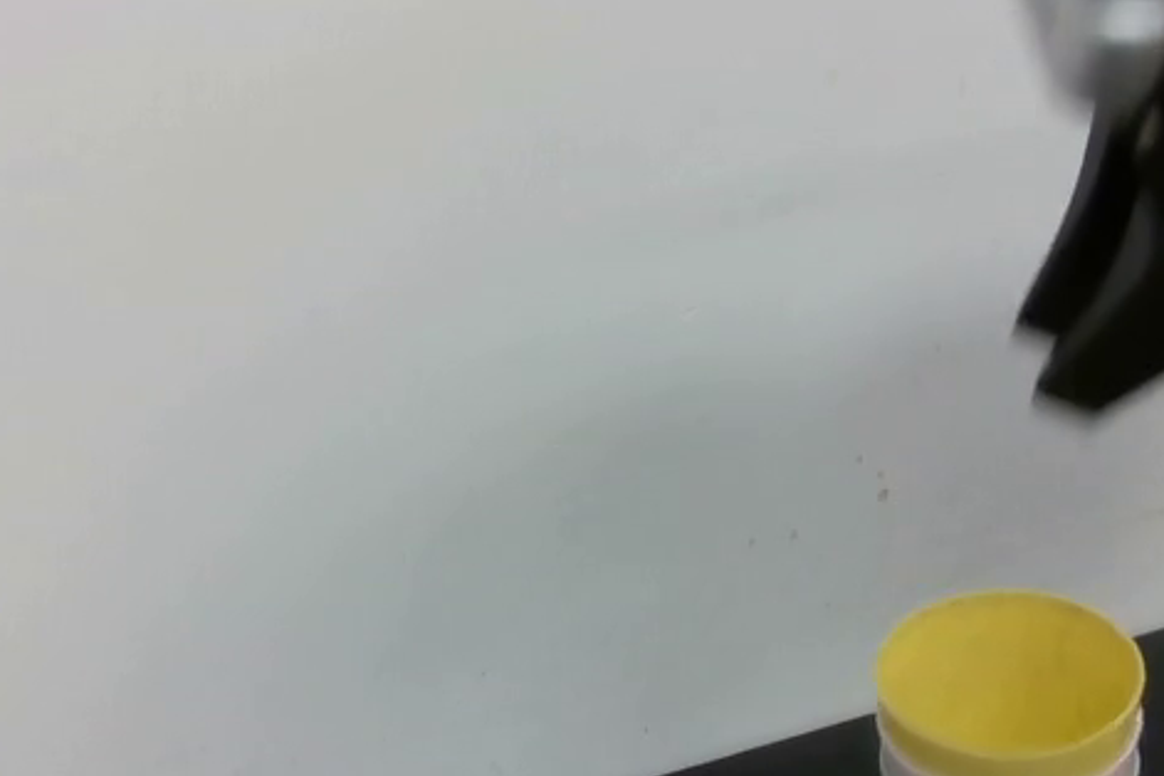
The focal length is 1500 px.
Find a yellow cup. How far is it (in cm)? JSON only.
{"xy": [1009, 688], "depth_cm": 50.1}
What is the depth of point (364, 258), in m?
0.560
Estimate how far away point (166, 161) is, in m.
0.527
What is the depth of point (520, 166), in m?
0.562
